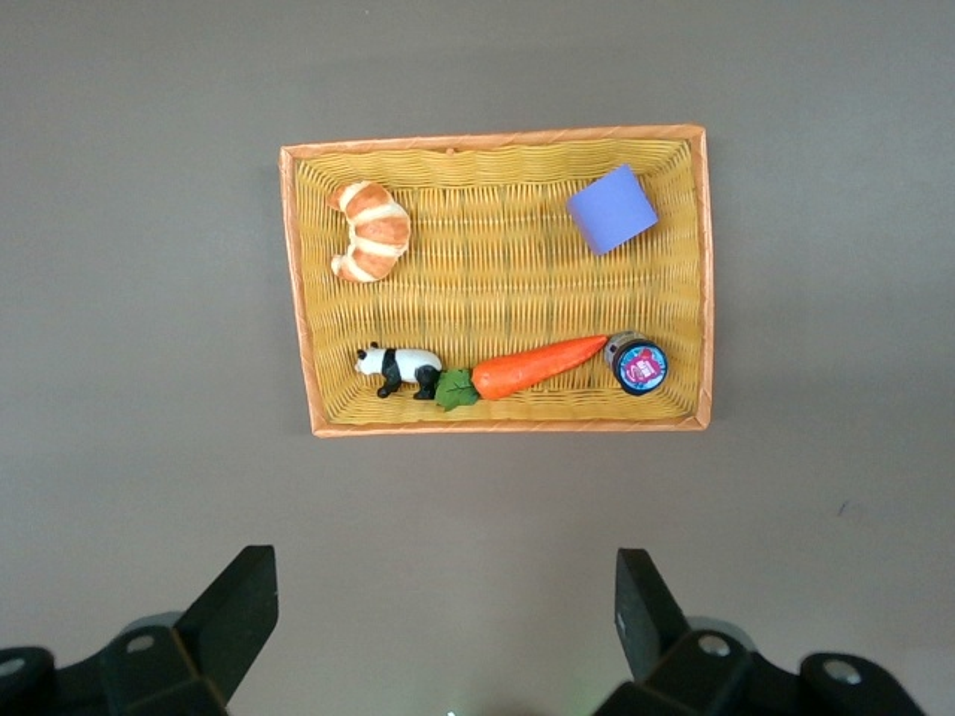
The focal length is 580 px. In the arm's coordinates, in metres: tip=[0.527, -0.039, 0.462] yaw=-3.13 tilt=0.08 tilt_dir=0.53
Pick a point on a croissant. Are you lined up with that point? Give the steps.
Croissant: pixel (379, 224)
Spot straight below the gripper: (501, 371)
Error right in the picture: about -0.114 m
Error up in the picture: about 0.148 m
Picture right, in the arm's axes = (cos(yaw), sin(yaw)) = (cos(-3.13), sin(-3.13)) = (-1.000, -0.012)
Picture up, in the arm's axes = (-sin(yaw), cos(yaw)) = (0.012, -1.000)
Move = error right * picture right + error up * picture up = -0.114 * (-1.000, -0.012) + 0.148 * (0.012, -1.000) = (0.116, -0.147) m
Goal = tip + move = (0.527, -0.039) + (0.116, -0.147) = (0.643, -0.186) m
Distance to move = sqrt(0.116^2 + (-0.147)^2) = 0.187 m
Lined up (within 0.02 m)? 0.187 >= 0.02, so no
